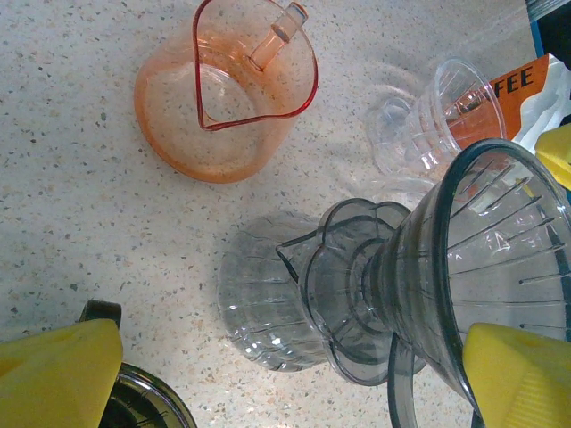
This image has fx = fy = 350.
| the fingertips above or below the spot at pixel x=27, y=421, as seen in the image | above |
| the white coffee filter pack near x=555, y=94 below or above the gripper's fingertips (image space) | above |
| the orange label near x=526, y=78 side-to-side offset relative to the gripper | right: 240 mm |
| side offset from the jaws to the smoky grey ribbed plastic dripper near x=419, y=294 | right: 40 mm |
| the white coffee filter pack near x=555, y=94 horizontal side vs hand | right |
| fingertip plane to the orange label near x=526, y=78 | 312 mm |
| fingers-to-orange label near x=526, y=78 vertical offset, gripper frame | up: 36 mm |
